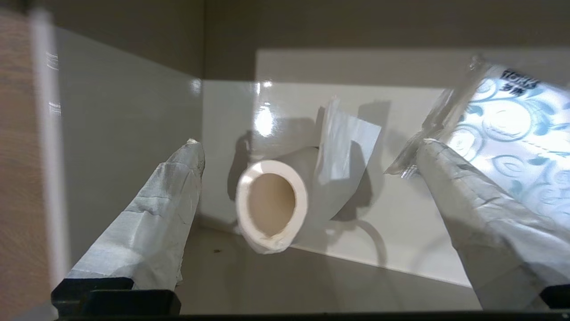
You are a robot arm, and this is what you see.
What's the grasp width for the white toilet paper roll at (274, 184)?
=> 5.1 cm
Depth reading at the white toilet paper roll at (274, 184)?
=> 21.1 cm
